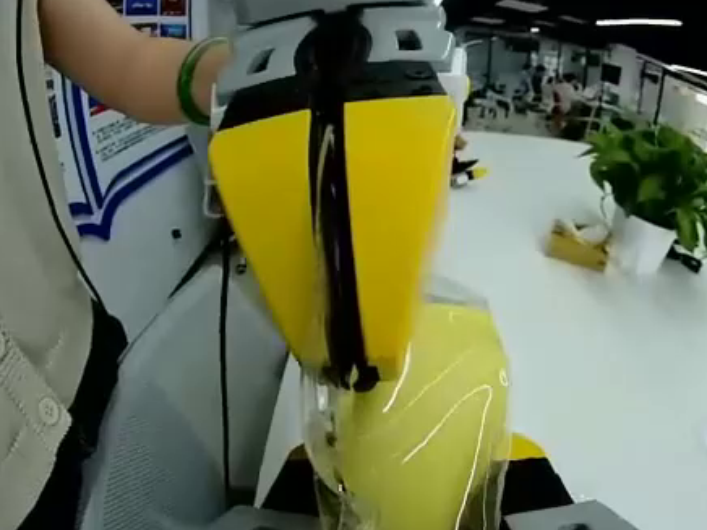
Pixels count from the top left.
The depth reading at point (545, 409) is 34.5cm.
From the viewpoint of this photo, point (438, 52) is 8.0cm away.
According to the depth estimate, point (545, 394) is 36.2cm from the camera.
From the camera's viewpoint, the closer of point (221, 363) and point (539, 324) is point (221, 363).
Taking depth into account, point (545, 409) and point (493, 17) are 598.3cm apart.
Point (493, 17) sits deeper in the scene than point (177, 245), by 225.6cm.
